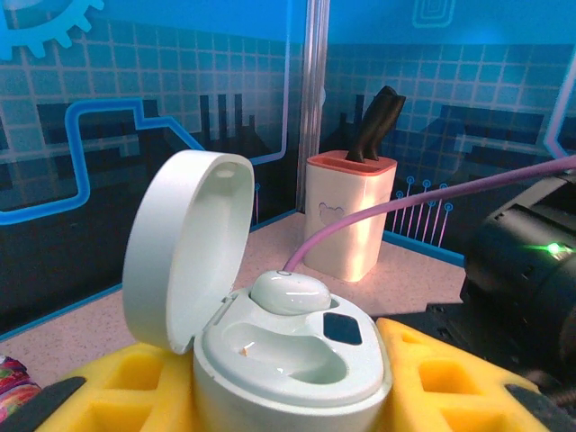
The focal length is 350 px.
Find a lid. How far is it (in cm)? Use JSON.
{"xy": [184, 272], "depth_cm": 7.6}
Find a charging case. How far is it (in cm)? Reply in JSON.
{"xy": [309, 371], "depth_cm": 6.6}
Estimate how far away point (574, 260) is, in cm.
14.4
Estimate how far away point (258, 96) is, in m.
0.752
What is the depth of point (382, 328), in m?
0.079
